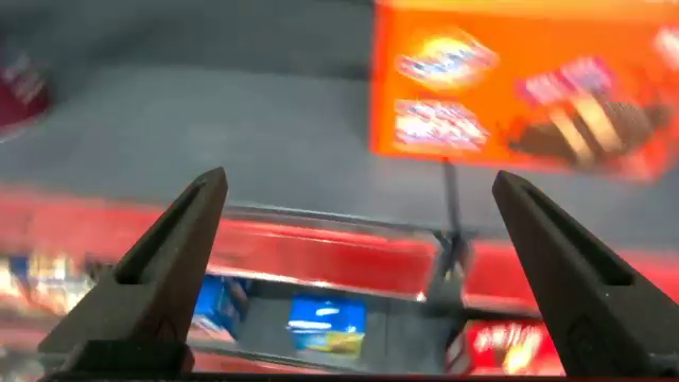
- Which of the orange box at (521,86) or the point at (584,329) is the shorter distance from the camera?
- the point at (584,329)
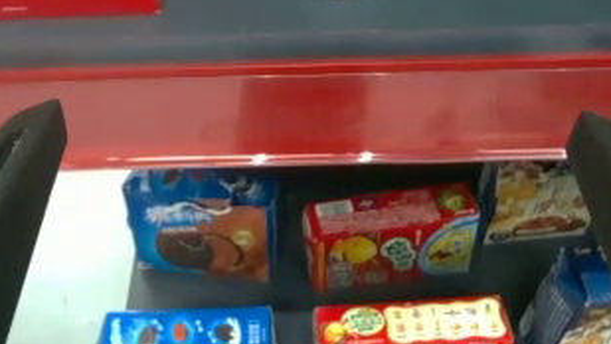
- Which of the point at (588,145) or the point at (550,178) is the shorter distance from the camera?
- the point at (588,145)
